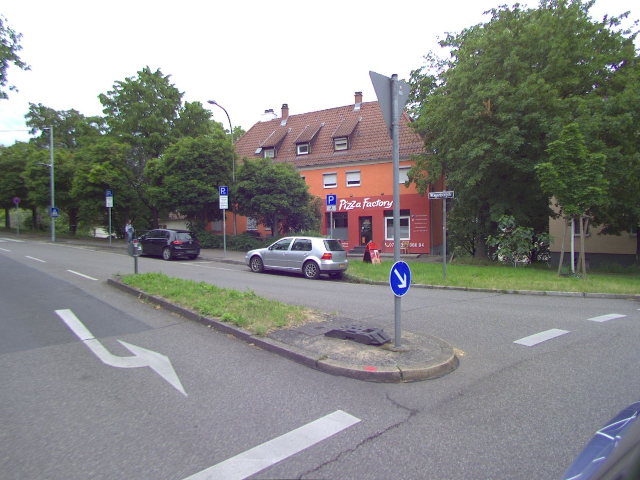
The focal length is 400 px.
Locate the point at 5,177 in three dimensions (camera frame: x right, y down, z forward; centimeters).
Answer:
(-2494, -474, 2969)

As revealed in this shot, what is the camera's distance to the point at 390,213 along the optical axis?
31306mm

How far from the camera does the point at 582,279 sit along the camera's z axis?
14092 mm

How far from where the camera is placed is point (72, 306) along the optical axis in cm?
728

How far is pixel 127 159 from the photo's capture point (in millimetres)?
27527

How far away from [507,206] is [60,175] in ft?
92.7

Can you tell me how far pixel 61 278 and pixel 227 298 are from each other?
6095 millimetres

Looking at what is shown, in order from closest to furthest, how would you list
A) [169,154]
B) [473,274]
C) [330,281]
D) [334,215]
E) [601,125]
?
[330,281] < [473,274] < [601,125] < [169,154] < [334,215]

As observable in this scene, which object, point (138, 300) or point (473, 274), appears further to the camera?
point (473, 274)

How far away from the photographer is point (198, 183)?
73.7 feet

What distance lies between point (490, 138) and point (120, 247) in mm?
21250

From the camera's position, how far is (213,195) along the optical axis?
74.4 feet

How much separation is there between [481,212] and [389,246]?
6.05 m

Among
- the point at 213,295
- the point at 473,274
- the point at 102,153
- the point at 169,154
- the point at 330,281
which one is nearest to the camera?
the point at 213,295

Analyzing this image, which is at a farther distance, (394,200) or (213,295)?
(394,200)

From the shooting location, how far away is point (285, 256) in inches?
562

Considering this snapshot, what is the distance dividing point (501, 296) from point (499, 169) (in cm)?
1197

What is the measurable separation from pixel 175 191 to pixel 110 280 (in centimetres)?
1344

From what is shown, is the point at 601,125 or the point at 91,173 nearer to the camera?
the point at 601,125

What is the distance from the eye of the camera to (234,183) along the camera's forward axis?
2427 cm

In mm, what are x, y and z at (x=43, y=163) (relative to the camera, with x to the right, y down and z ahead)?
(-19463, -5158, 26582)

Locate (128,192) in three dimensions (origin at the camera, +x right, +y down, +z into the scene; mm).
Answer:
(-12661, -3052, 25406)

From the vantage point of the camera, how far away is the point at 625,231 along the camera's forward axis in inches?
1042
